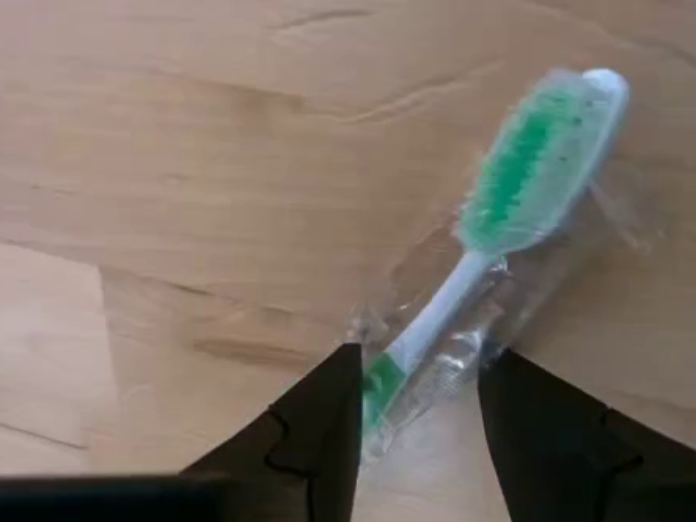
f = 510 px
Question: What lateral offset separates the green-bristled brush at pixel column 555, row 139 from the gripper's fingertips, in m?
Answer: 0.017 m right

